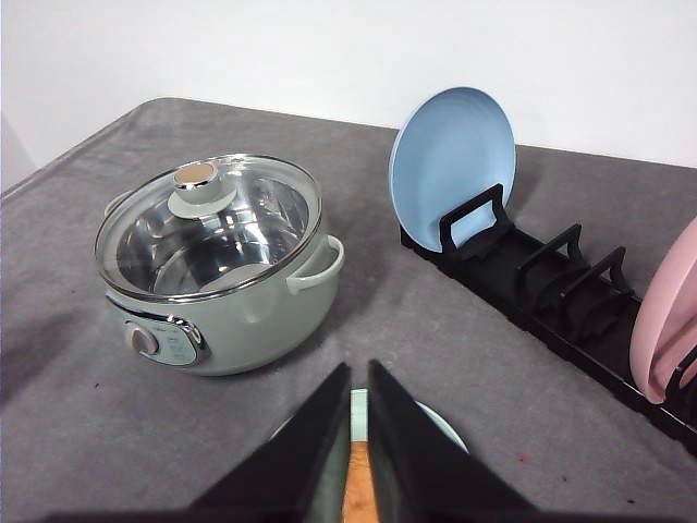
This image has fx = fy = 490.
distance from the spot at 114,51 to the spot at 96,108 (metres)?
My estimate is 0.208 metres.
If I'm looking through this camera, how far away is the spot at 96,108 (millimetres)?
Estimated at 1243 millimetres.
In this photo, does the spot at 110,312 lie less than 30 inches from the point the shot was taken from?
Yes.
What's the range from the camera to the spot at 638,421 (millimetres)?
Its depth is about 462 millimetres.
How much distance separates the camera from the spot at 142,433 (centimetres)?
It's about 50.2 centimetres away.
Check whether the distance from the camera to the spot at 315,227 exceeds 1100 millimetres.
No.
